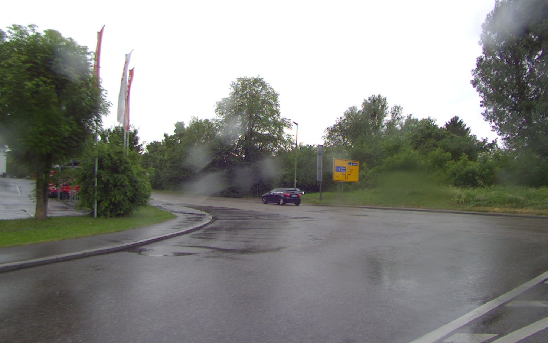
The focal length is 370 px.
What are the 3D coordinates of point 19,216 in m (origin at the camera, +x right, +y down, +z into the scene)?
(-8.80, 1.49, 12.05)

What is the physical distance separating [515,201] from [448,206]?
367 cm

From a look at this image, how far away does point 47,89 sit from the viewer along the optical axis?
10557mm

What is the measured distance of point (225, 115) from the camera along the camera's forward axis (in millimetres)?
51934

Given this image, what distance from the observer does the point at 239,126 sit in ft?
152

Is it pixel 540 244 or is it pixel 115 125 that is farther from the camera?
pixel 115 125

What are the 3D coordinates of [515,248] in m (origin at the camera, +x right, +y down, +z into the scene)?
(5.69, 1.75, 9.00)

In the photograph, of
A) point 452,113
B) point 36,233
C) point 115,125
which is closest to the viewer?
point 36,233

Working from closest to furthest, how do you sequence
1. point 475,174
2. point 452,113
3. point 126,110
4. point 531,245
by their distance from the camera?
1. point 531,245
2. point 126,110
3. point 475,174
4. point 452,113

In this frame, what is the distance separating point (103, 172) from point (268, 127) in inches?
1324

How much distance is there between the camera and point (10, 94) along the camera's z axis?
32.8 ft

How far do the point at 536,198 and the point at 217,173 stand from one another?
34.7m

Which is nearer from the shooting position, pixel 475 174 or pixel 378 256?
pixel 378 256

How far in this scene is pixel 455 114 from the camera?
78.1 metres

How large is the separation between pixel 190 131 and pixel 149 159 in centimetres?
1607

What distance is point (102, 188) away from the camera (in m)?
14.1

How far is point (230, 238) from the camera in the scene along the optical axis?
373 inches

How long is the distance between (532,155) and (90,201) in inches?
1320

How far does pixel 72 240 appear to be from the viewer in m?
7.73

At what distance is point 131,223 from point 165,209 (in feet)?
22.8

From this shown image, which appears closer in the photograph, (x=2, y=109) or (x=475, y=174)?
(x=2, y=109)

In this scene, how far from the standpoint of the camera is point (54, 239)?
7.86 m

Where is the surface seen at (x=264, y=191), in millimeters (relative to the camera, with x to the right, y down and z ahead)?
(-1502, 2741, 52041)
